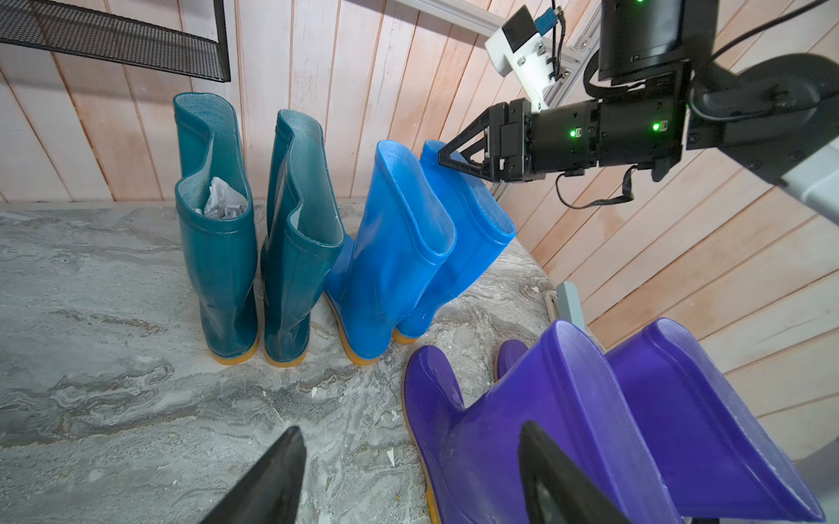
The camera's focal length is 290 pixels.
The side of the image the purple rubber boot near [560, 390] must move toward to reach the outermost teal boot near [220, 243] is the left.
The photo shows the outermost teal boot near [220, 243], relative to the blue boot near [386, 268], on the left.
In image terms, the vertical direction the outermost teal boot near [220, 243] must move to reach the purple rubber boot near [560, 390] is down.
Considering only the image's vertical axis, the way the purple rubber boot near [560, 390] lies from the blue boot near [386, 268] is down.
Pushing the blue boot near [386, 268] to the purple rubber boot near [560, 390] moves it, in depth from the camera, closer
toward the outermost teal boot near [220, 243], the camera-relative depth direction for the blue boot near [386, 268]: closer
